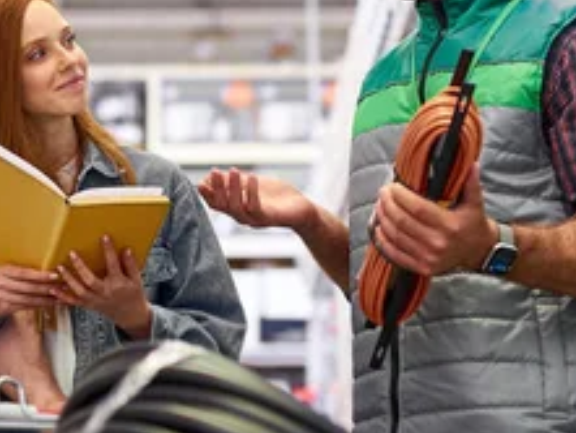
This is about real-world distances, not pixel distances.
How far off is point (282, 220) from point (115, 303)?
0.28 m

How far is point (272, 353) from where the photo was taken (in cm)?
1555

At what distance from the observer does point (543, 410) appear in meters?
2.46

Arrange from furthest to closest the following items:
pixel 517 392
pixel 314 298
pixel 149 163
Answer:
1. pixel 314 298
2. pixel 149 163
3. pixel 517 392

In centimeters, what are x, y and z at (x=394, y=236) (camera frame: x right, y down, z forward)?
(12, 2, 226)

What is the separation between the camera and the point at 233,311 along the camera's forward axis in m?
3.59

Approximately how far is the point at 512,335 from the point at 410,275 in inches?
7.5

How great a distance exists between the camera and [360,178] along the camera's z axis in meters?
2.73

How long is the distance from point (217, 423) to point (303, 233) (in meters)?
1.25

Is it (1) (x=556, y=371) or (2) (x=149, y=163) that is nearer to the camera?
(1) (x=556, y=371)

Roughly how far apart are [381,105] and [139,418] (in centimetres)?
112

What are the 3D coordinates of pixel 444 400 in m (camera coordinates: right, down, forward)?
(0.19, 0.22, 2.51)

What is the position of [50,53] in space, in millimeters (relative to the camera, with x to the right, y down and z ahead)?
(-405, -278, 3497)

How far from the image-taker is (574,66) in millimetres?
2517

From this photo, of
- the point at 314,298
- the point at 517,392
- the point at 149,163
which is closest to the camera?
the point at 517,392

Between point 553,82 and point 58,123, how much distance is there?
1240mm

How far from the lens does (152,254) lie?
351 cm

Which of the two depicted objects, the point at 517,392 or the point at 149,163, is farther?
the point at 149,163

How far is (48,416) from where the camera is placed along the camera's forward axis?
224 cm

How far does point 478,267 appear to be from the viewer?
2326 millimetres

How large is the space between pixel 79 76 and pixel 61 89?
39mm

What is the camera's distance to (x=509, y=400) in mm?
2465
